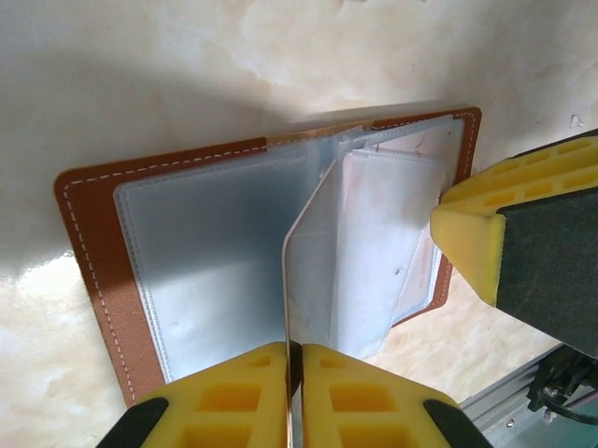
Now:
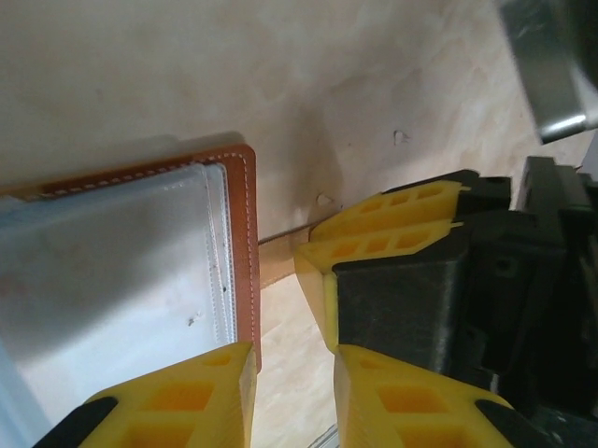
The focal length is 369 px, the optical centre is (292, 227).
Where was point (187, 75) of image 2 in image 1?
[457, 57]
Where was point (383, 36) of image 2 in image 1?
[580, 32]
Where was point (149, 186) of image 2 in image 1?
[433, 129]
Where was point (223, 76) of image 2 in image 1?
[475, 59]
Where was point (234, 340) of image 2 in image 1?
[438, 270]
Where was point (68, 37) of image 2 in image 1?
[410, 30]
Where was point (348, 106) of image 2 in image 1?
[543, 89]
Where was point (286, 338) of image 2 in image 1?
[460, 287]
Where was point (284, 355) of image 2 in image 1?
[455, 303]
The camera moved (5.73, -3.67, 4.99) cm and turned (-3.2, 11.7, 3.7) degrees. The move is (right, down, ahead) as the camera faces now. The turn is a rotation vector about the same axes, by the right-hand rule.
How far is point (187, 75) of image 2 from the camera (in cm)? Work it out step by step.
In image 1: (457, 57)
Lens distortion: small
Corrected for the turn = (457, 57) rotated by (3.2, -11.7, -3.7) degrees = (365, 36)
Parallax in x = 365 - 187 = 178 px
Pixels from centre = 365 - 292 = 73 px
Depth = (focal length * move right - pixels from centre * move ahead) / parallax = (369 * 5.73 - 73 * 4.99) / 178 = (2114.37 - 364.27) / 178 = 1750.1 / 178 = 9.8 cm
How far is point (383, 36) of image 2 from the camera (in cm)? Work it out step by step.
In image 1: (580, 32)
Lens distortion: small
Corrected for the turn = (580, 32) rotated by (3.2, -11.7, -3.7) degrees = (469, 16)
Parallax in x = 469 - 383 = 86 px
Pixels from centre = 469 - 292 = 177 px
Depth = (focal length * move right - pixels from centre * move ahead) / parallax = (369 * 5.73 - 177 * 4.99) / 86 = (2114.37 - 883.23) / 86 = 1231.14 / 86 = 14.3 cm
